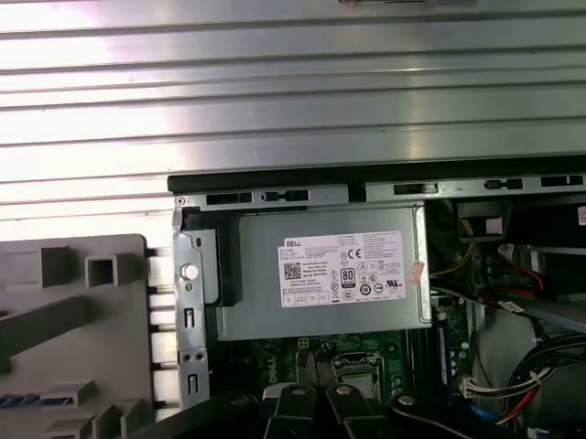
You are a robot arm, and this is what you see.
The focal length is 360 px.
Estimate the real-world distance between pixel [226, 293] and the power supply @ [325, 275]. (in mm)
About 61 mm
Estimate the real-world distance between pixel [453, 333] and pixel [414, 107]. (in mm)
About 239 mm
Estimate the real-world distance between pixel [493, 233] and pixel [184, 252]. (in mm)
About 194 mm
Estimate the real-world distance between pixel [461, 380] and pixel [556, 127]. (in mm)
About 288 mm
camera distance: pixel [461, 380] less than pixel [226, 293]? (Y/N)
N
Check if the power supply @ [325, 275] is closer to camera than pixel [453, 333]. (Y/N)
Y
